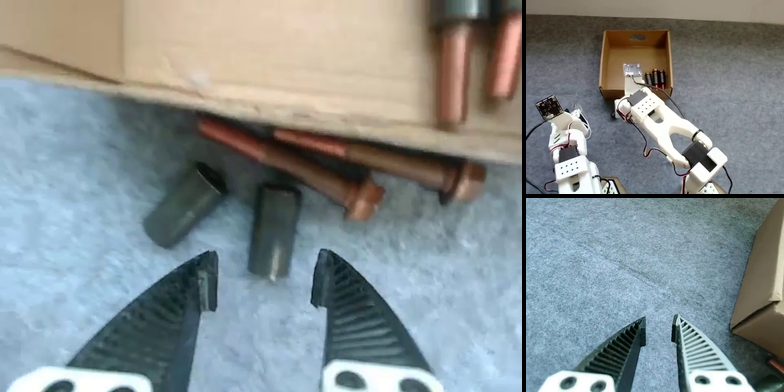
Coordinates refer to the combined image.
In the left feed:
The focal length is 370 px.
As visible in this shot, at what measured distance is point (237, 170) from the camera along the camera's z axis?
15.4 centimetres

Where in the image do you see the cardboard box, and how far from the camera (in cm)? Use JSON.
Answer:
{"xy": [245, 57], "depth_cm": 14.4}

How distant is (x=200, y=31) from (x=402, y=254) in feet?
0.39

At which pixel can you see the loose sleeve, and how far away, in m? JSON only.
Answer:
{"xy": [273, 231], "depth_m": 0.153}

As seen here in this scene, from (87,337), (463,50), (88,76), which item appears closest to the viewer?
(463,50)

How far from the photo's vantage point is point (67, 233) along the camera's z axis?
176 mm

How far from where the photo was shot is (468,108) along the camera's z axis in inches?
4.70

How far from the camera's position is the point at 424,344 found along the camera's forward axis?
5.76 inches

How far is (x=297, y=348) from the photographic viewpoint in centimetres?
15.8

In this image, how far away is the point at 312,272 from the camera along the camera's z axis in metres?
0.15

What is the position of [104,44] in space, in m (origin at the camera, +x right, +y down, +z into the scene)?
(-0.062, -0.057, 0.140)

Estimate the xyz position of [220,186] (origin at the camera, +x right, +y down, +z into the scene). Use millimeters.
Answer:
(-20, -4, 157)

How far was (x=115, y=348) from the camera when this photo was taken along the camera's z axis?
0.08 m

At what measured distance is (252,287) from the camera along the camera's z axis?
0.522ft

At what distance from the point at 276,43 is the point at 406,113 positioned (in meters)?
0.06

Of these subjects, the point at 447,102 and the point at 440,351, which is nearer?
the point at 447,102

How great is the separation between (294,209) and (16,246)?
141 millimetres

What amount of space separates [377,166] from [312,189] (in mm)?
27

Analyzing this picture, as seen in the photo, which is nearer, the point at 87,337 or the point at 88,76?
the point at 88,76
